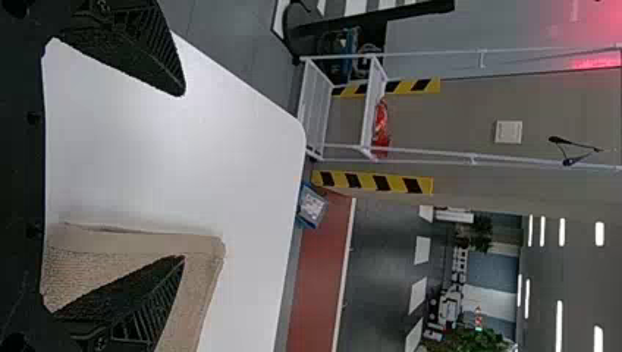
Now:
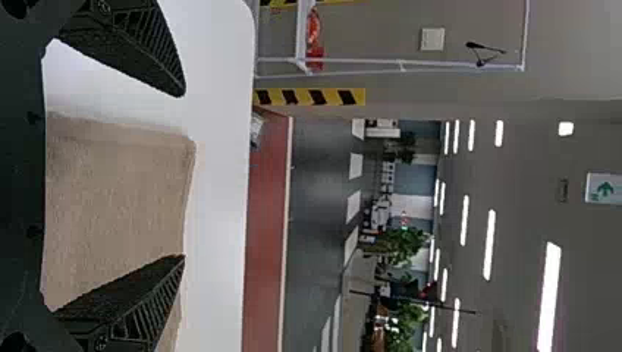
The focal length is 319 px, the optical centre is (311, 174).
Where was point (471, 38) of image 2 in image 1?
[554, 134]
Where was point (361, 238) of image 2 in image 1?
[426, 333]
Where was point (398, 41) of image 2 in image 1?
[469, 133]
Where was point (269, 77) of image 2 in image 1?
[333, 159]
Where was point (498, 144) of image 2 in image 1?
[598, 243]
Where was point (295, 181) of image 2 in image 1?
[353, 263]
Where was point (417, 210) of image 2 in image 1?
[495, 308]
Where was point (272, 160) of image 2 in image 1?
[330, 241]
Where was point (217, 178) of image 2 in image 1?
[246, 301]
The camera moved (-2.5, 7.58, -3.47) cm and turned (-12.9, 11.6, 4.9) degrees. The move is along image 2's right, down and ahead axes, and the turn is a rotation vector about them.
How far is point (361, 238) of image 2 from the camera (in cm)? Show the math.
Same point in image 1: (426, 333)
Lens distortion: small
Without the rotation = (426, 333) rotated by (12.9, -11.6, -4.9) degrees = (360, 239)
Shift in x = 360 - 361 = -1 px, too small to triangulate
Depth: about 906.3 cm
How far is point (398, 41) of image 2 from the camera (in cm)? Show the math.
Same point in image 1: (469, 133)
Lens distortion: small
Without the rotation = (469, 133) rotated by (12.9, -11.6, -4.9) degrees = (395, 52)
Shift in y = 52 - 41 = 11 px
Pixels from centre = 52 - 174 = -122 px
Depth = (focal length * move down - pixels from centre * move ahead) / shift = (319 * 7.58 - (-122) * (-3.47)) / 11 = (2418.02 - 423.34) / 11 = 1994.68 / 11 = 181.3 cm
